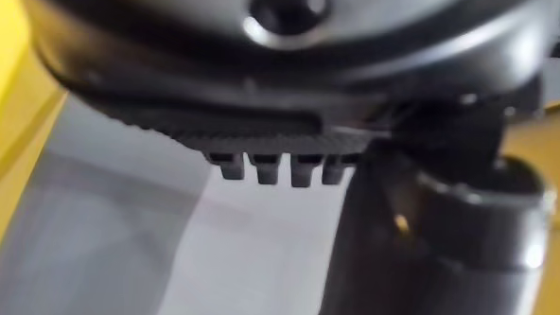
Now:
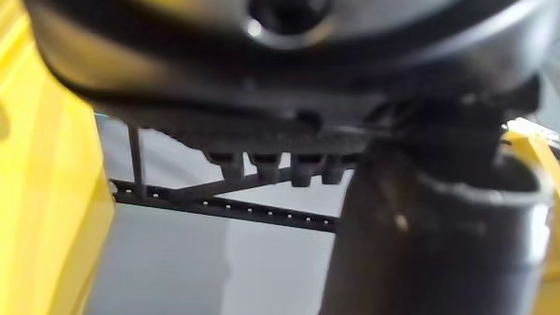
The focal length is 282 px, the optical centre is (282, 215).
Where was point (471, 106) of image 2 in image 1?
on the gripper
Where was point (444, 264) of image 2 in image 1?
on the gripper
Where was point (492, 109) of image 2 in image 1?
on the gripper
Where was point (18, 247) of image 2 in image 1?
out of view
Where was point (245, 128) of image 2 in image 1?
on the gripper
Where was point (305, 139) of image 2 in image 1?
on the gripper
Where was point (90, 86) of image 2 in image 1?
on the gripper
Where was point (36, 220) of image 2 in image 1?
out of view
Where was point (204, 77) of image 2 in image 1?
on the gripper
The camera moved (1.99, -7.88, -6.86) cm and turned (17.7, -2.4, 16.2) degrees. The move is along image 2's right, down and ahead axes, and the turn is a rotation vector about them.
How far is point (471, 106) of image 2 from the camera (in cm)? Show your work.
Match in image 1: it moves with the camera, so can't triangulate
Depth ≈ 5.2 cm
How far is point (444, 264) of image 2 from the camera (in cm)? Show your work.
Match in image 1: it moves with the camera, so can't triangulate
Depth ≈ 4.5 cm
